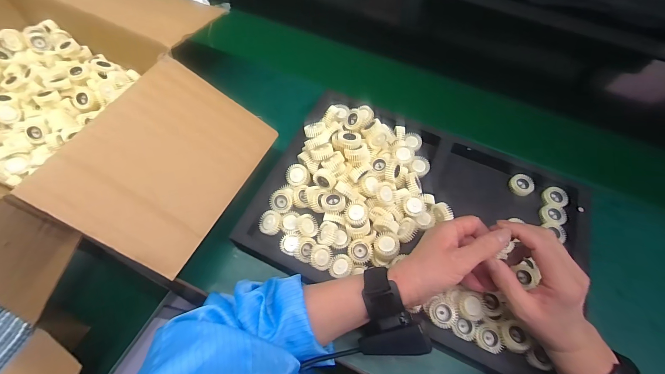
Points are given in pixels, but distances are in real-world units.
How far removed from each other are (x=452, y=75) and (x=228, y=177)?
1277mm

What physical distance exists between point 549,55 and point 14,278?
1.300m

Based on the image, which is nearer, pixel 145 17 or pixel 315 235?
pixel 315 235

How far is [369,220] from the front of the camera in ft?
1.255

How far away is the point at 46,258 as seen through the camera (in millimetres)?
458

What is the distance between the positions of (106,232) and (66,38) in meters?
0.349

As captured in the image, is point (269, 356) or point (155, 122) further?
point (155, 122)

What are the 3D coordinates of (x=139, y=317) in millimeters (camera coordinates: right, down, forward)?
(-384, 260, 589)

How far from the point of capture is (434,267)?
0.930 ft

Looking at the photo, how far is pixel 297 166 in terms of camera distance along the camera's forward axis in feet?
1.352

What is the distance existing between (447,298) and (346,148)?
22.4cm

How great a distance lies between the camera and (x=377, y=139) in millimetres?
415

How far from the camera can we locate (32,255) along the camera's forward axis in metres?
0.460

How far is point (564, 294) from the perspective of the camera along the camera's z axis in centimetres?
26.3

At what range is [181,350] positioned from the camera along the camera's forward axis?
239 millimetres

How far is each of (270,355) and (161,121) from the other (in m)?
0.290

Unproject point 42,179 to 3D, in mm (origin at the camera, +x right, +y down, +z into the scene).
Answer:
(-287, -8, 293)

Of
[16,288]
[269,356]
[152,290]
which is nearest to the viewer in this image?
[269,356]

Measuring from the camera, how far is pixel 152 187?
33.9 cm

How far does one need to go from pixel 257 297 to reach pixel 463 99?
59.2 cm

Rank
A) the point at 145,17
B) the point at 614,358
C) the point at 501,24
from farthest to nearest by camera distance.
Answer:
the point at 501,24, the point at 145,17, the point at 614,358

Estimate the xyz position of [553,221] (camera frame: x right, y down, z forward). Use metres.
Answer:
(0.292, 0.045, 0.391)

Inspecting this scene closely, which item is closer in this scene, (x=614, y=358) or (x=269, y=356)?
(x=269, y=356)
